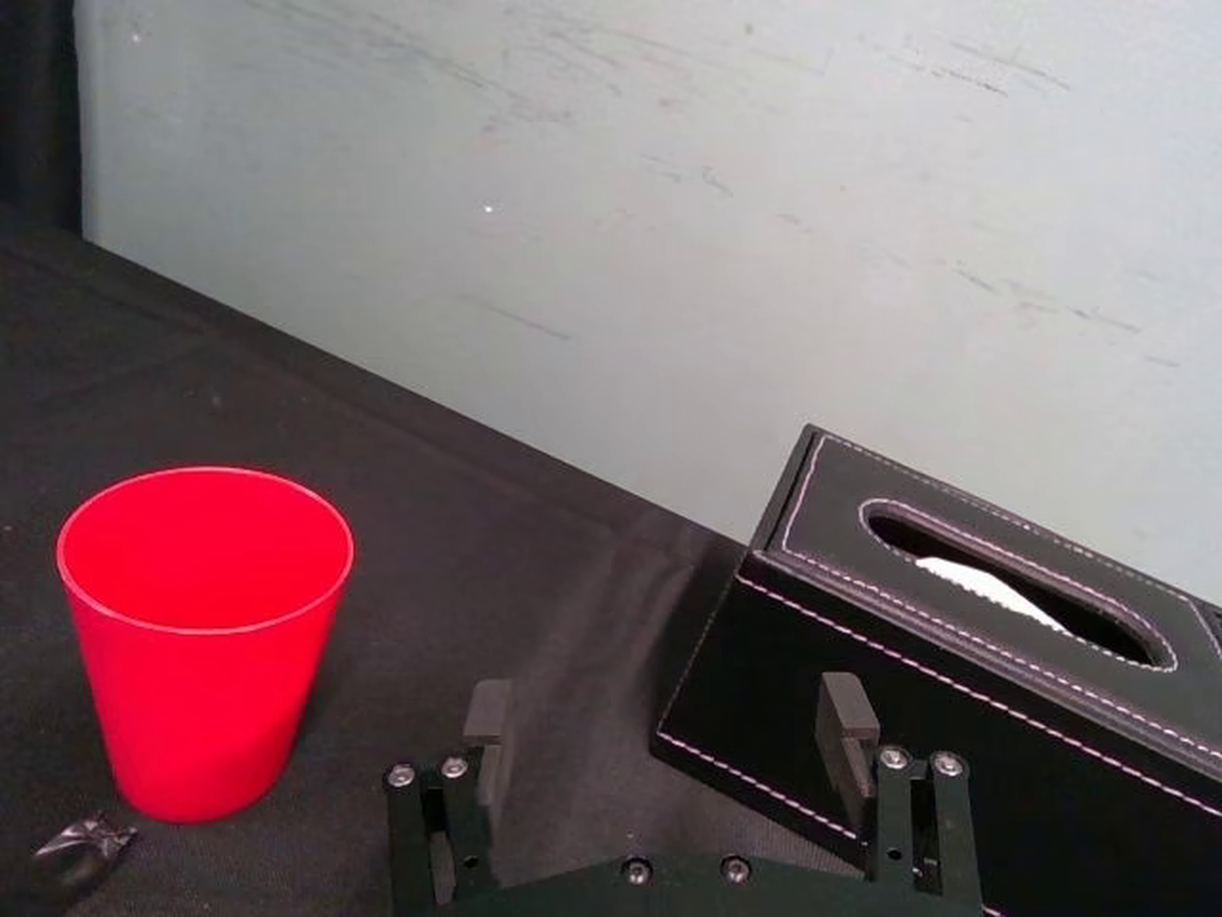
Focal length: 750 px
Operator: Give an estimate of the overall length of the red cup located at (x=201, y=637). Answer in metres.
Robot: About 0.094 m.
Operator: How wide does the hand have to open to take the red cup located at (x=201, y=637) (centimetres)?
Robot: About 5.7 cm.
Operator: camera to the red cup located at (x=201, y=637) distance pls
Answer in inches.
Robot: About 6.2 in.
